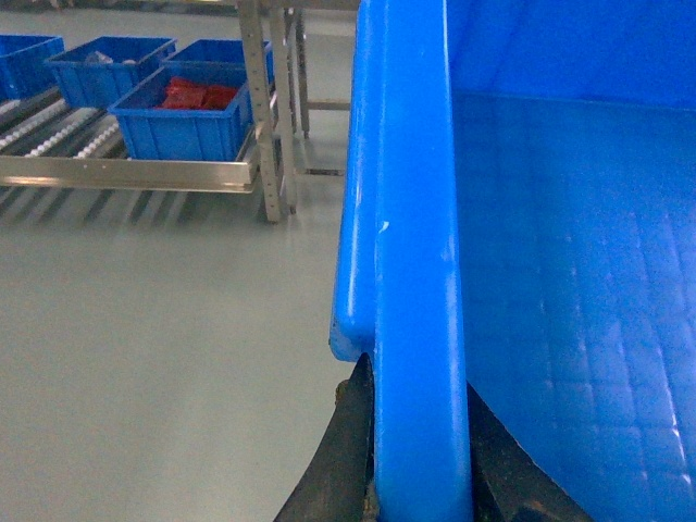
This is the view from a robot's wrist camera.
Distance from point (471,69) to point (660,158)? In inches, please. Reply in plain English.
Best guess: 5.5 inches.
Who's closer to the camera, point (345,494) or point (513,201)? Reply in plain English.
point (345,494)
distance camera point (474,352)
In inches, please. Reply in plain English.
About 9.3 inches.
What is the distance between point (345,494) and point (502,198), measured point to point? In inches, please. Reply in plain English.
approx 9.2 inches
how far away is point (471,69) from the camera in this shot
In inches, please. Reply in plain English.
It's roughly 11.3 inches from the lens.
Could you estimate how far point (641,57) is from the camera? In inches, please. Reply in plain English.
Roughly 10.7 inches.
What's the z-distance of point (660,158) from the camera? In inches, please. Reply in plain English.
11.4 inches from the camera.
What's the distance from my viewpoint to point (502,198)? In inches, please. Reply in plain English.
Estimated at 10.4 inches.
